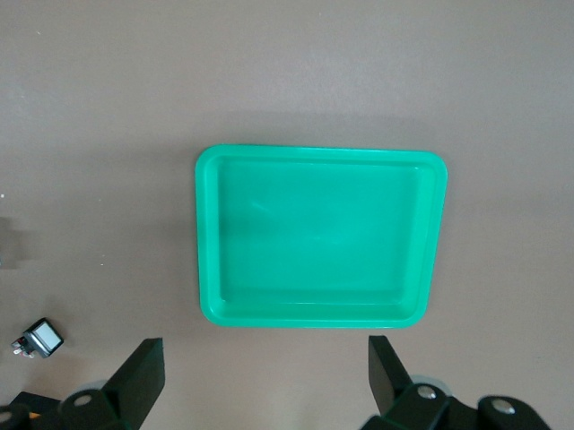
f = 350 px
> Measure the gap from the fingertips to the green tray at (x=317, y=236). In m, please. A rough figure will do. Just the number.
0.35
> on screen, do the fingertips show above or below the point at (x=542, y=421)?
above
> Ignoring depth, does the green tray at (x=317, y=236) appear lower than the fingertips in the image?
no
